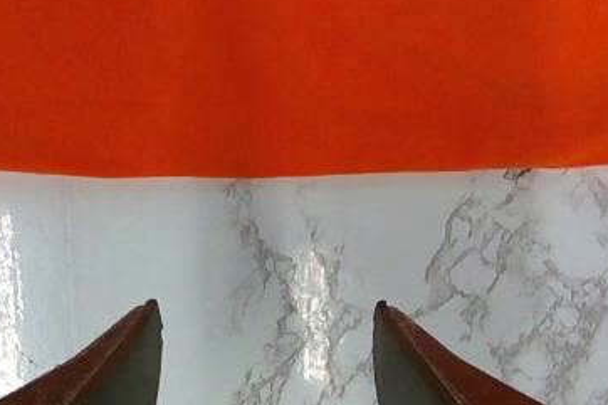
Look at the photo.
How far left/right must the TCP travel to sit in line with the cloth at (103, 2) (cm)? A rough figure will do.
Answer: Left 5 cm
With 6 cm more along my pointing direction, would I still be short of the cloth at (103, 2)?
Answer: Yes
